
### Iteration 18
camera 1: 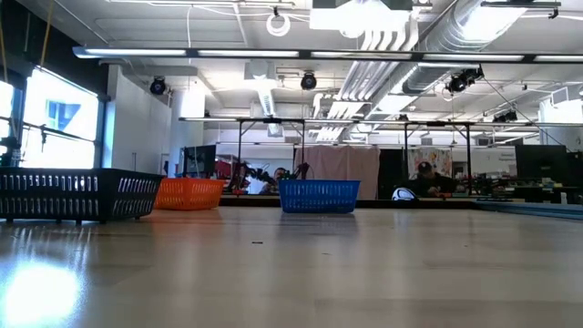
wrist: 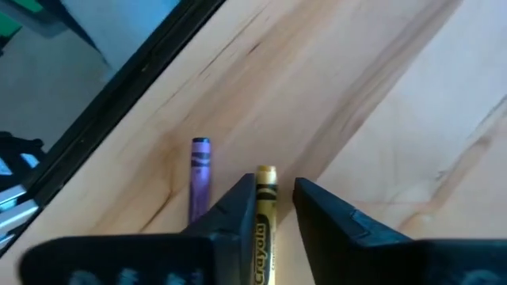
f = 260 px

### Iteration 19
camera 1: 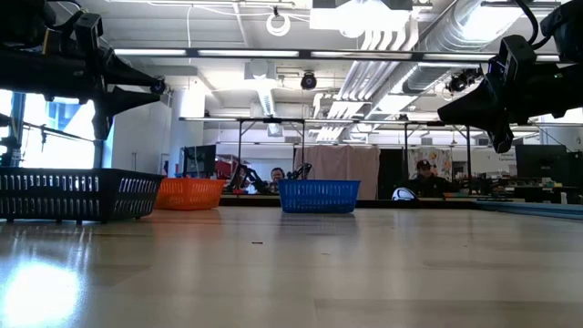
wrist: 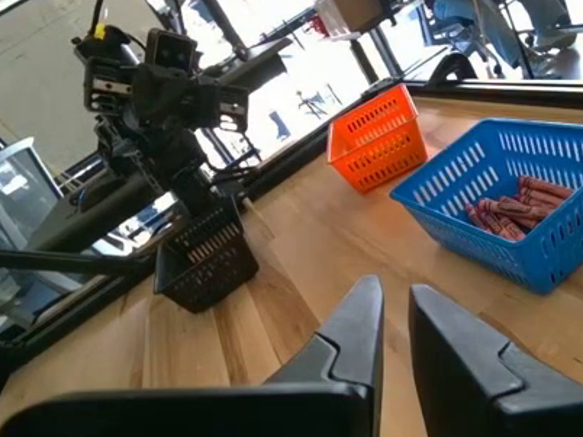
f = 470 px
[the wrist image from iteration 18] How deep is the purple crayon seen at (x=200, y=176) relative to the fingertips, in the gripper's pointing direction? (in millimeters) Close to 6 mm.
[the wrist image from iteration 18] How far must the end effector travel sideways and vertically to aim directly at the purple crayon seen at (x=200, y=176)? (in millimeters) 37 mm to the left and 2 mm up, then it's aligned.
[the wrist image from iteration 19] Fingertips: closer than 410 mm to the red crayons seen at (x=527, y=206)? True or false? True.
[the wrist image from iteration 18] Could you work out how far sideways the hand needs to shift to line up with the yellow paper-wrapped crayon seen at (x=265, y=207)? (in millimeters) Around 8 mm to the left.
